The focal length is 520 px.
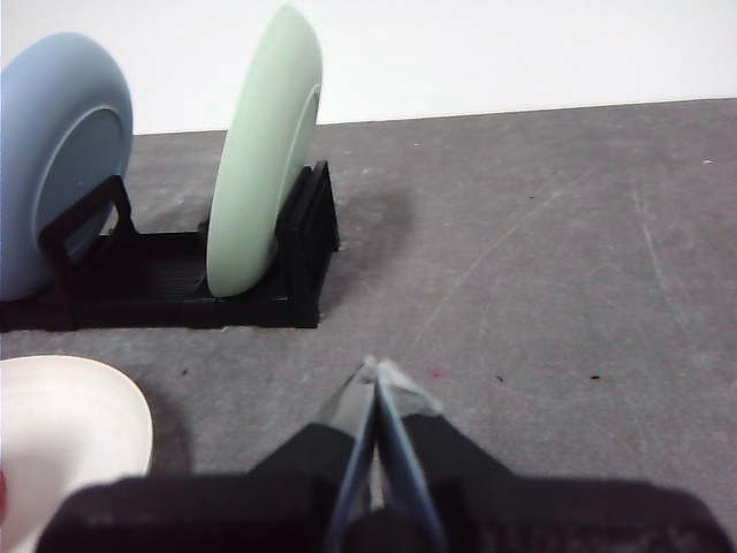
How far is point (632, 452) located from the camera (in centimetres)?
25.6

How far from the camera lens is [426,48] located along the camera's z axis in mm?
708

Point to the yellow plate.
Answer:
(69, 421)

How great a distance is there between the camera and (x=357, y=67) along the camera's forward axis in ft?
2.388

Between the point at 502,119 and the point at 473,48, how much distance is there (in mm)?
101

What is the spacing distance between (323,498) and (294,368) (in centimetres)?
27.1

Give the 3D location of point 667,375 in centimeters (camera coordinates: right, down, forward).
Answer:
(16.4, 5.7, 29.5)

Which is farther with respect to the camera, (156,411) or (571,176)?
(571,176)

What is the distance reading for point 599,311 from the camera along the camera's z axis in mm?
347

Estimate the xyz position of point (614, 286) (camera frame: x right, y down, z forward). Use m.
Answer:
(0.168, 0.008, 0.370)

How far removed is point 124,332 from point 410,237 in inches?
9.33

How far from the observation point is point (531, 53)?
0.698 metres

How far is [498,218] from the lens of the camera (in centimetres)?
47.2

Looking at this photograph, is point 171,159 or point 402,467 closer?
point 402,467

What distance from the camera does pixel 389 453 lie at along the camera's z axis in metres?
0.104

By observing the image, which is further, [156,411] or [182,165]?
[182,165]

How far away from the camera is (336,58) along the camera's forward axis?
72.4cm
